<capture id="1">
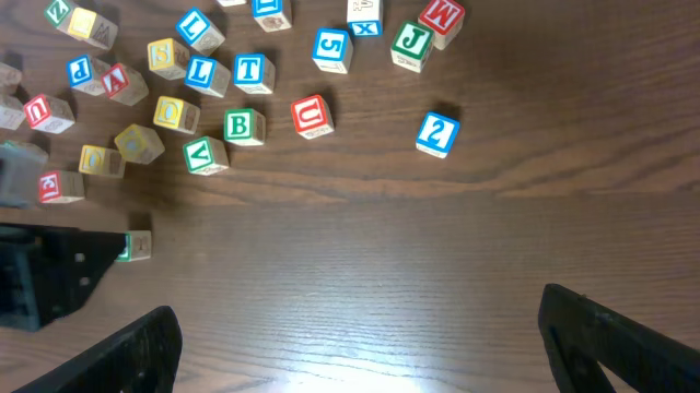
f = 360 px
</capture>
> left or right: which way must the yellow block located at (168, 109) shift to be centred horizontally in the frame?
right
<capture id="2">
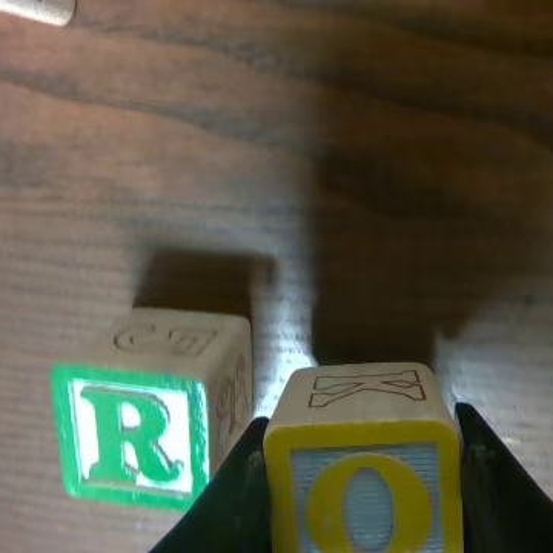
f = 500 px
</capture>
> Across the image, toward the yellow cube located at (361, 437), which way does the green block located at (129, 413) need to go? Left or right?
right
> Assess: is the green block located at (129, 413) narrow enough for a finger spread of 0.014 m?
no
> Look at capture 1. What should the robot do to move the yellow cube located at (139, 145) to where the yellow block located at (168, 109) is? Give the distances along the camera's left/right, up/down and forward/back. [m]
0.034 m to the right, then 0.036 m up, then 0.006 m back
